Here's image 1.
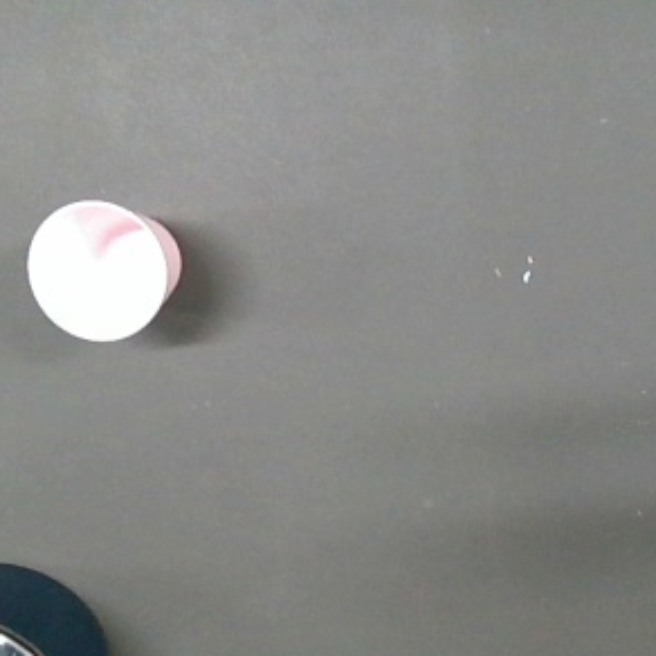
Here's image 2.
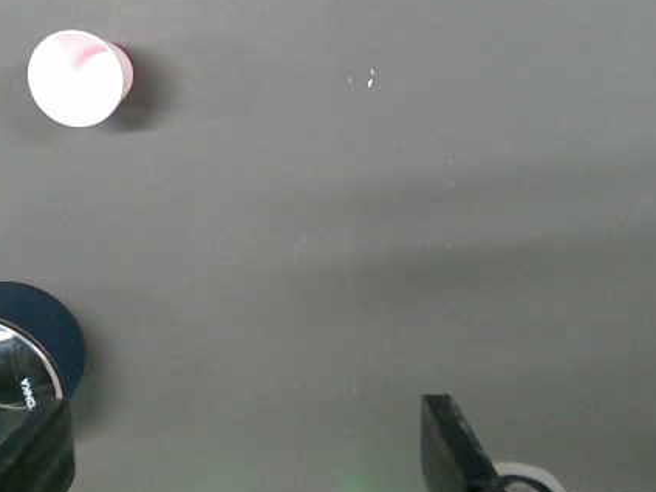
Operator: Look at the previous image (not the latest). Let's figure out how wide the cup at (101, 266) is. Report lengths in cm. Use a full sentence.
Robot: The physical width of the cup at (101, 266) comes out to 8.3 centimeters.
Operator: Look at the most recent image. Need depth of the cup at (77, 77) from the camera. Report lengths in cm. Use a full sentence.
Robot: The cup at (77, 77) appears at a camera distance of 49.8 centimeters.
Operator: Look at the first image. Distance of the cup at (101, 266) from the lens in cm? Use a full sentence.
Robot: The distance from the camera to the cup at (101, 266) comes out to 49.8 centimeters.
